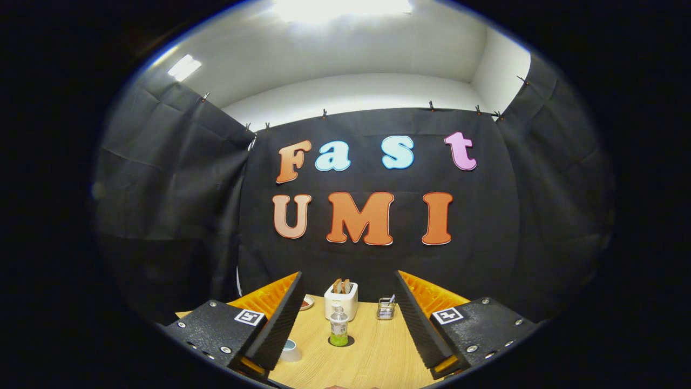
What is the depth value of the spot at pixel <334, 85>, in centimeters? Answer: Somewhere near 179.9 centimeters.
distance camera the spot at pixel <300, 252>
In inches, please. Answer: It's about 37.3 inches away.
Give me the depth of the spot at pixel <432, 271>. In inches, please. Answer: Estimated at 29.1 inches.
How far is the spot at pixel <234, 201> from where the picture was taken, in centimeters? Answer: Its depth is about 109.8 centimeters.
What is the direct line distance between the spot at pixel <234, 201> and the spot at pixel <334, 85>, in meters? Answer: It's about 1.961 meters.
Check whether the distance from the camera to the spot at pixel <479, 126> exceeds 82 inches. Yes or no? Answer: no
